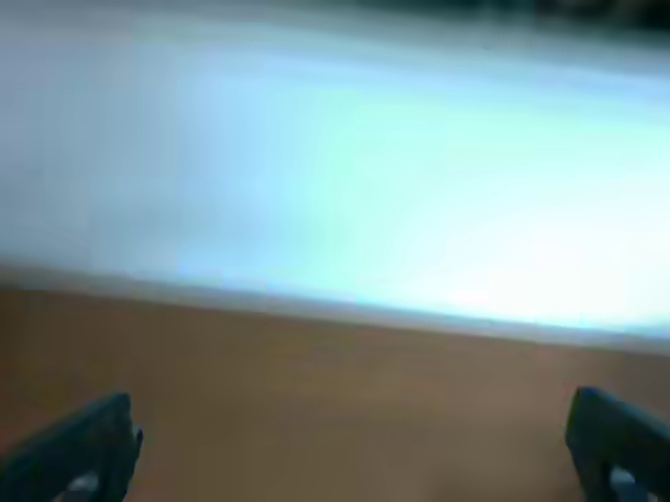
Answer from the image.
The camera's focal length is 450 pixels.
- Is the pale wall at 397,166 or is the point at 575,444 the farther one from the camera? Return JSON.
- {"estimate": "pale wall at 397,166"}
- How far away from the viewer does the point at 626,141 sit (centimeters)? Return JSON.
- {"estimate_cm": 43.9}
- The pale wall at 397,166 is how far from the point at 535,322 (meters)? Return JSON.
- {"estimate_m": 0.343}
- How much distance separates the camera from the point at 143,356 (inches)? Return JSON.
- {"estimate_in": 23.5}
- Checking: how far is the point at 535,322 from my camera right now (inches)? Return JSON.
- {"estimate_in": 25.5}
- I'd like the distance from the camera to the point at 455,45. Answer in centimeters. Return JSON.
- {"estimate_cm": 39.2}
